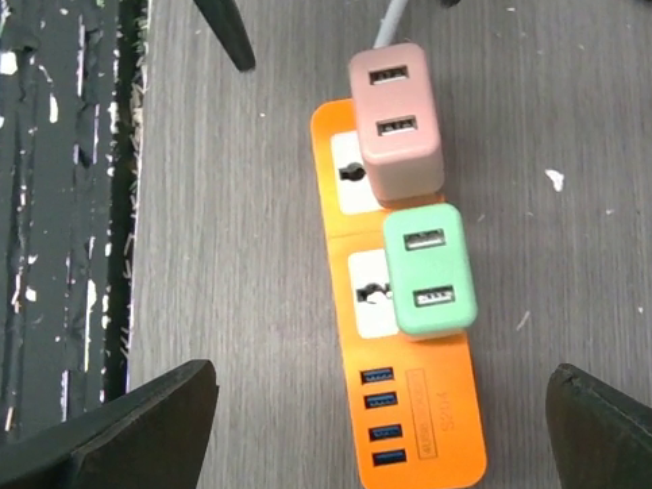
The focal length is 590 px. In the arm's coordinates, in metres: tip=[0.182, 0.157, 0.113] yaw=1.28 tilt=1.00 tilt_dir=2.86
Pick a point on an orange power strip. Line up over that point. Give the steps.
Orange power strip: at (412, 393)
Where the gripper would land: (380, 377)
Error right in the image ≈ 0.012 m
Error up in the image ≈ -0.006 m
Image right, in the arm's axes = (cos(yaw), sin(yaw)) = (cos(1.28), sin(1.28)) = (0.287, 0.958)
Image up, in the arm's axes = (-sin(yaw), cos(yaw)) = (-0.958, 0.287)
Move = error right × image right + error up × image up = 0.012 × (0.287, 0.958) + (-0.006) × (-0.958, 0.287) = (0.009, 0.010) m
New position = tip + move = (0.182, 0.157) + (0.009, 0.010) = (0.191, 0.167) m
Distance to move = √(0.009² + 0.010²) = 0.013 m
Already lined up (within 0.02 m)? 0.013 < 0.02, so yes
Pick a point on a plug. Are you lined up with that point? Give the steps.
Plug: at (392, 92)
Where the gripper would land: (380, 377)
Error right in the image ≈ 0.004 m
Error up in the image ≈ 0.090 m
Image right, in the arm's axes = (cos(yaw), sin(yaw)) = (cos(1.28), sin(1.28)) = (0.287, 0.958)
Image up, in the arm's axes = (-sin(yaw), cos(yaw)) = (-0.958, 0.287)
Move = error right × image right + error up × image up = 0.004 × (0.287, 0.958) + 0.090 × (-0.958, 0.287) = (-0.085, 0.030) m
New position = tip + move = (0.182, 0.157) + (-0.085, 0.030) = (0.097, 0.187) m
Distance to move = √((-0.085)² + 0.030²) = 0.090 m
Lined up (within 0.02 m)? 0.090 ≥ 0.02, so no
